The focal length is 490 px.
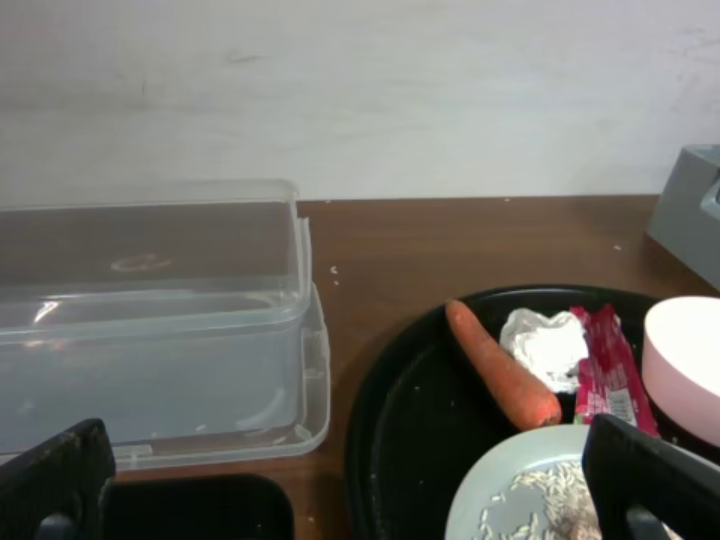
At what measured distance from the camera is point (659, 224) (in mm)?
556

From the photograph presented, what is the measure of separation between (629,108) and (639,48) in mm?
70

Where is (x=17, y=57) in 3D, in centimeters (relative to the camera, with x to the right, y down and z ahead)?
(-36.3, -22.5, 50.7)

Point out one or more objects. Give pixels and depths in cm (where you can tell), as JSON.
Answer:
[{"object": "round tray", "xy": [389, 405], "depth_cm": 32.4}, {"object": "plate", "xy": [504, 479], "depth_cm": 26.1}, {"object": "clear box", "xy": [98, 330]}]

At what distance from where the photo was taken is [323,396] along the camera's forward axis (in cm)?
32.6

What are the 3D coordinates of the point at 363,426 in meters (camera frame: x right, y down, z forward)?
(0.002, 0.095, 0.295)

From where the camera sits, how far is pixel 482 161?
0.63 meters

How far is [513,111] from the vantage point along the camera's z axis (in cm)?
59.9

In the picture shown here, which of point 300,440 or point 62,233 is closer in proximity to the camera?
point 300,440

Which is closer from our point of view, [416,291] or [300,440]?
[300,440]

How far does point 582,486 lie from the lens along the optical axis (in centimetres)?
26.7

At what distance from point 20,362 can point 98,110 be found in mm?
407

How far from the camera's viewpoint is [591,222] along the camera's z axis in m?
0.60

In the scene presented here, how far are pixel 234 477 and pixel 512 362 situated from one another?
0.19 meters

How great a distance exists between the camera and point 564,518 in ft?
0.82

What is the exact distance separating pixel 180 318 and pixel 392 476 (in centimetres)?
14.8

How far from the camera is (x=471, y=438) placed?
0.30m
